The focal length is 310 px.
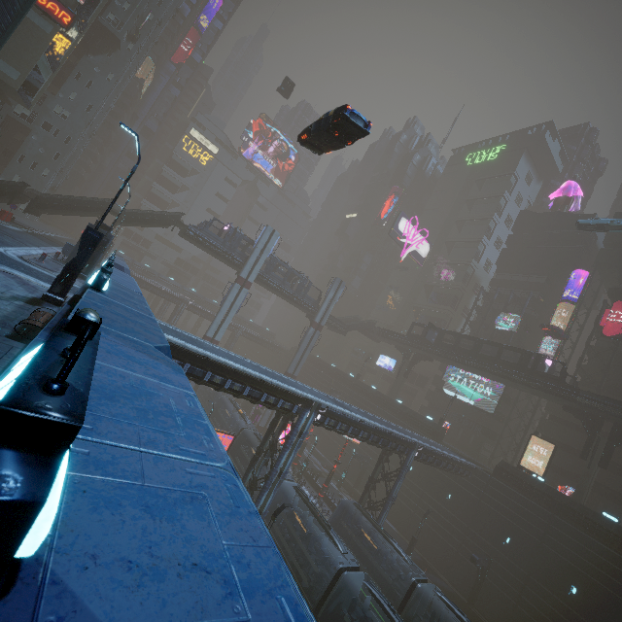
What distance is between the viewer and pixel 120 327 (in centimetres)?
396

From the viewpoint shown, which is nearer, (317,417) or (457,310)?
(317,417)

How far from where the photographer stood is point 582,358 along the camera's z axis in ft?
135

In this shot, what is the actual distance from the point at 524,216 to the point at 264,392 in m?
62.2

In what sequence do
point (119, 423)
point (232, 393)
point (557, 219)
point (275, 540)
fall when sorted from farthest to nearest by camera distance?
1. point (557, 219)
2. point (275, 540)
3. point (232, 393)
4. point (119, 423)

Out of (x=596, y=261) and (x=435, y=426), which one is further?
(x=596, y=261)

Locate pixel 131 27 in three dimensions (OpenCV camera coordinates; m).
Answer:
(-27.44, -43.35, 47.59)

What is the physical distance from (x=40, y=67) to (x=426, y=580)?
60335 mm

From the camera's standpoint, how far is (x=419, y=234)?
246 ft

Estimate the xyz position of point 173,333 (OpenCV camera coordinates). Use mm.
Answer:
(-7849, 1304, 17750)

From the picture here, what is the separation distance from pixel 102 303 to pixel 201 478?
4.19 metres

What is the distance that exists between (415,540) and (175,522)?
135 feet

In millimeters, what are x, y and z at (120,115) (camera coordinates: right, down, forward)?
(-43797, -45141, 71688)

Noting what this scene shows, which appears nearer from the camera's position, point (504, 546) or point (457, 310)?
point (504, 546)

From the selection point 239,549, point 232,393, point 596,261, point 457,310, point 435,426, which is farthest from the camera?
point 457,310

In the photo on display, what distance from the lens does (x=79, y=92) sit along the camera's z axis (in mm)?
46969

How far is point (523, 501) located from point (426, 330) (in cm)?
2500

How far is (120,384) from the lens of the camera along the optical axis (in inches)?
90.1

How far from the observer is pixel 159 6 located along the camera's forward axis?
1981 inches

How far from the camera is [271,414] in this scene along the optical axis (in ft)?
157

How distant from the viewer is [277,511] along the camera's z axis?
19.4 meters

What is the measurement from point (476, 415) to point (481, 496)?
16.3 m

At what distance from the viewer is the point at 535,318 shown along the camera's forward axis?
52406 mm
